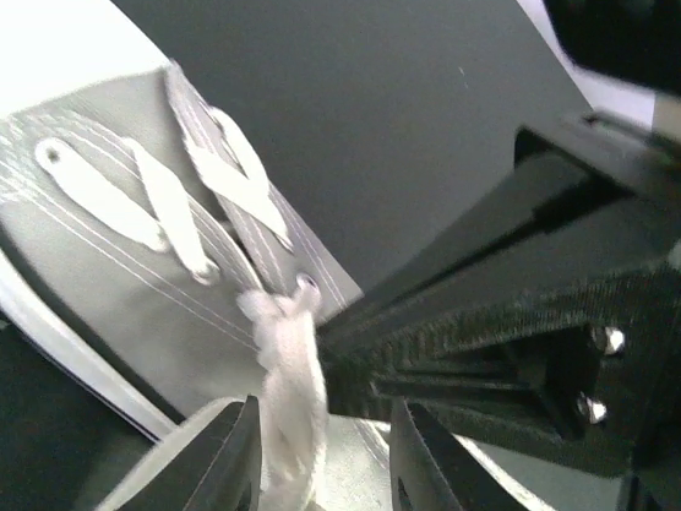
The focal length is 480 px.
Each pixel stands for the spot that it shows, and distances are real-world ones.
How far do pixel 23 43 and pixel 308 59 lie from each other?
0.165 meters

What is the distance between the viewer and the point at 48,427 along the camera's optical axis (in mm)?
132

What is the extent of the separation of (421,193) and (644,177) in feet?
0.604

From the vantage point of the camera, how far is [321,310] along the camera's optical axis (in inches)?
5.18

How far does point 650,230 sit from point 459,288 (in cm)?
3.5

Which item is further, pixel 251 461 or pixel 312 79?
pixel 312 79

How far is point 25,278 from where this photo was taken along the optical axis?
0.398 ft

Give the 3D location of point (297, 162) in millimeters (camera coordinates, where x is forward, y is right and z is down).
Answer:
(233, -21, -45)

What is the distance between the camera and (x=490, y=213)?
0.115 meters

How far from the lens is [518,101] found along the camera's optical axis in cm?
42.4

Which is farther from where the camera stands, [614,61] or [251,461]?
[614,61]

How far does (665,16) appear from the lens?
83 mm

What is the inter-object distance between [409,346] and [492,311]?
18mm

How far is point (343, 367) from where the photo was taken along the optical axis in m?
0.104

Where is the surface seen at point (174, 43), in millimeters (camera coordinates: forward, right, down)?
(214, -75, -96)

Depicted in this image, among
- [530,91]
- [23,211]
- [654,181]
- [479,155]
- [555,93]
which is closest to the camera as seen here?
[654,181]

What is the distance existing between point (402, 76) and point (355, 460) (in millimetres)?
258

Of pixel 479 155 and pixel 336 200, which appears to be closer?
pixel 336 200

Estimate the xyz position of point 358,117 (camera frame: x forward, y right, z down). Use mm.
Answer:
(276, 10, -79)

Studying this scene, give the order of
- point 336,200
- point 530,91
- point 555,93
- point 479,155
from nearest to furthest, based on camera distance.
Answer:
point 336,200 → point 479,155 → point 530,91 → point 555,93

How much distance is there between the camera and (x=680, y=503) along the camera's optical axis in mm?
104

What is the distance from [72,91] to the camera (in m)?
0.129

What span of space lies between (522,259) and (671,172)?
0.039 meters
